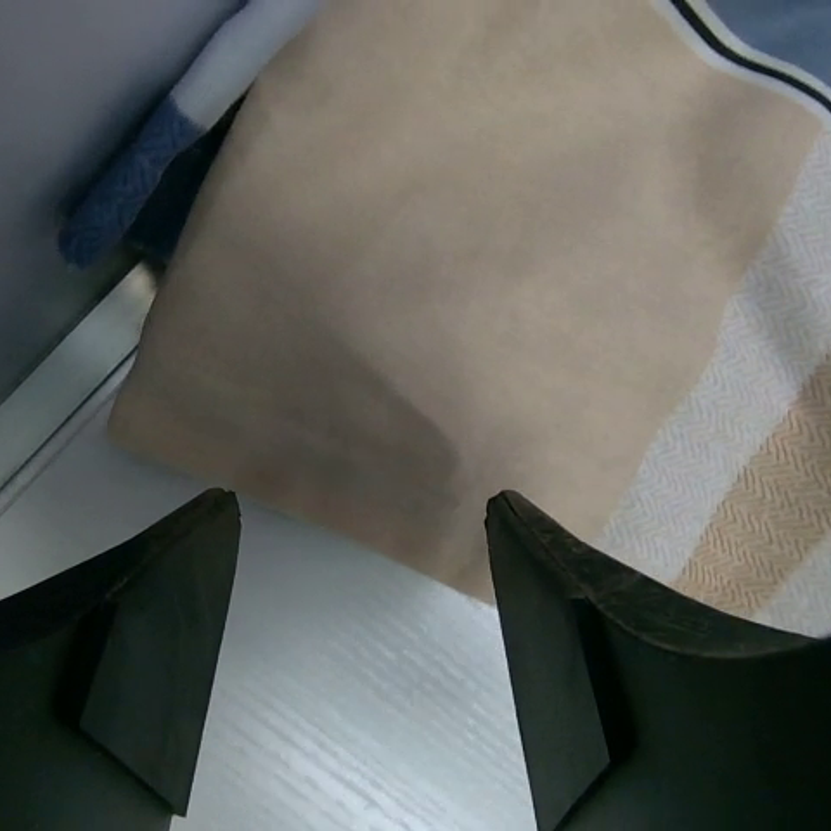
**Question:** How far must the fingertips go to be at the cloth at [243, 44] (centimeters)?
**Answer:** 9.0

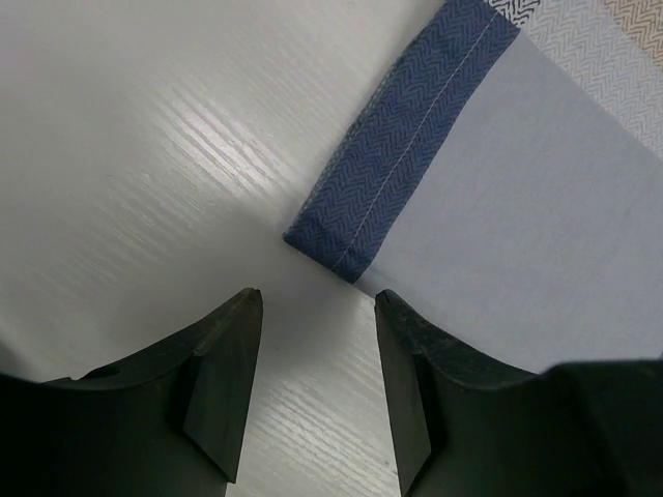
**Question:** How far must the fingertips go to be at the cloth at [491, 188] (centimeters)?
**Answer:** 8.7

